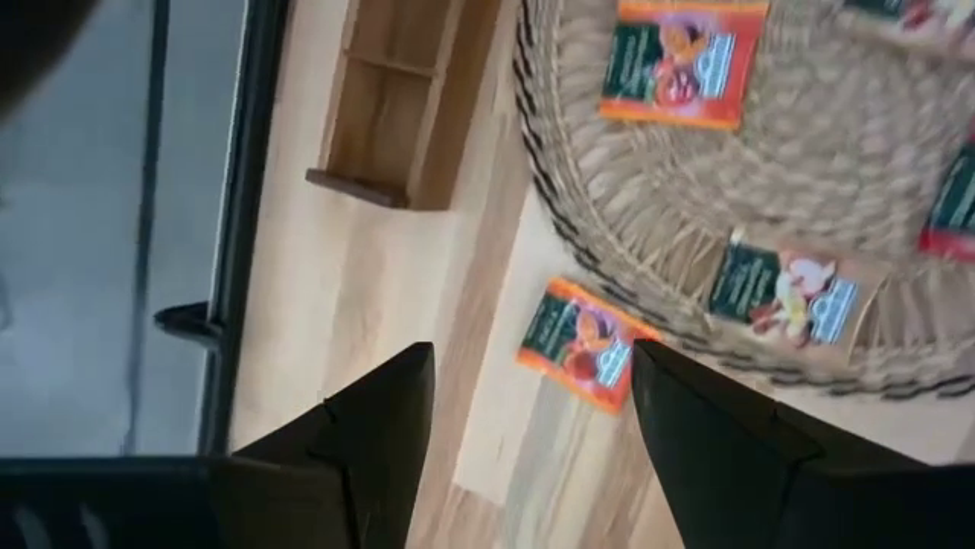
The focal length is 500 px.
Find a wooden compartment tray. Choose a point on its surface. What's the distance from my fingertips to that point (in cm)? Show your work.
Where the fingertips would meet: at (536, 364), depth ~ 11.0 cm
Wooden compartment tray: at (404, 98), depth ~ 34.2 cm
Forward = object depth - fingertip depth = 34.2 - 11.0 = 23.2 cm
Right of the fingertips ~ -7.0 cm
Down from the fingertips ~ -14.4 cm
Straight-line distance = sqrt(forward**2 + right**2 + down**2) = sqrt(23.2**2 + (-7.0)**2 + (-14.4)**2) = 28.2 cm
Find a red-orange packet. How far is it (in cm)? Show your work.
Location: (579, 343)
Edges: (563, 383), (607, 305)
Span in pixels = sqrt((607 - 563)**2 + (383 - 305)**2) = 90 px
Actual span ~ 6.1 cm
Distance from the camera = focal length * actual span / span in pixels = 500 * 6.1 / 90 = 33.9 cm
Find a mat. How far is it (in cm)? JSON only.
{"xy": [792, 183], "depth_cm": 26.8}
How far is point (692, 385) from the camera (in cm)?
8.1
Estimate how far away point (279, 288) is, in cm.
41.1
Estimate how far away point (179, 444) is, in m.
0.445
